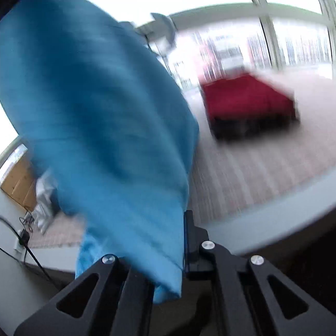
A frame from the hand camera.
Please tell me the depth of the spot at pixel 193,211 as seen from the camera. It's about 267 mm away.
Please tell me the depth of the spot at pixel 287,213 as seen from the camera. It's about 183 mm away.
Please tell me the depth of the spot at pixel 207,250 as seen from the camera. It's about 75 mm away.
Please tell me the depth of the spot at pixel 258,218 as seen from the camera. It's about 204 mm away.
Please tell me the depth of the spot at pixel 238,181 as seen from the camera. It's about 268 mm away.
